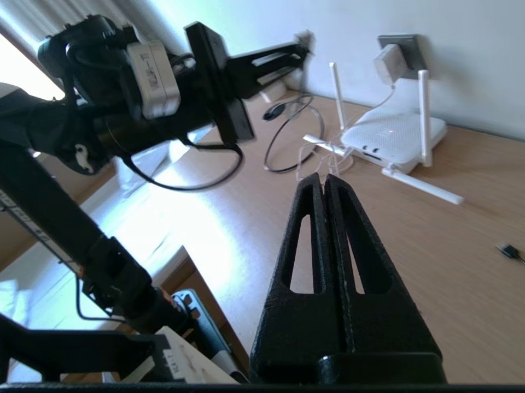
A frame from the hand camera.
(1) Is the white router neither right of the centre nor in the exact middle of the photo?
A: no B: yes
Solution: A: no
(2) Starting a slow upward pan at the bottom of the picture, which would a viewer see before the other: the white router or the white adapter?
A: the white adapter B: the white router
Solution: B: the white router
